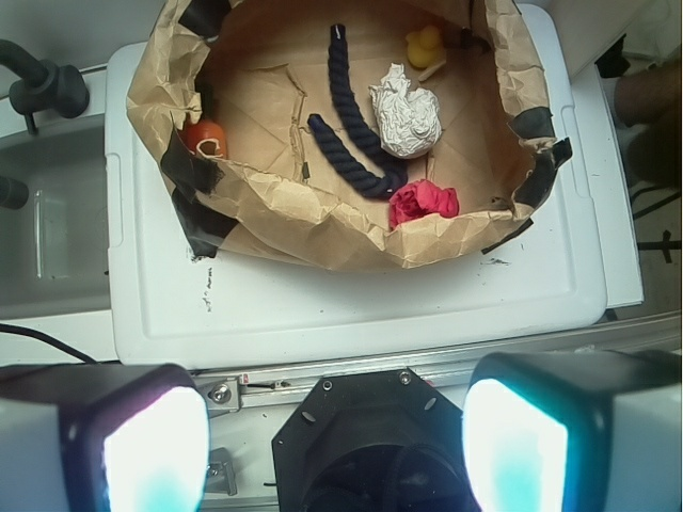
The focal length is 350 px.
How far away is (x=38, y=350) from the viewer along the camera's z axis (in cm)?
30.5

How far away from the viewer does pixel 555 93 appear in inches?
11.42

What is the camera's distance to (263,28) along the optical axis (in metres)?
0.274

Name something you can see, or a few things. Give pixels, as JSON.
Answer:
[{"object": "white lid", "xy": [352, 305]}, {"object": "white paper", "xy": [406, 112]}]

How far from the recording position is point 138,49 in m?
0.303

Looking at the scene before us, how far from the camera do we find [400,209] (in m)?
0.274
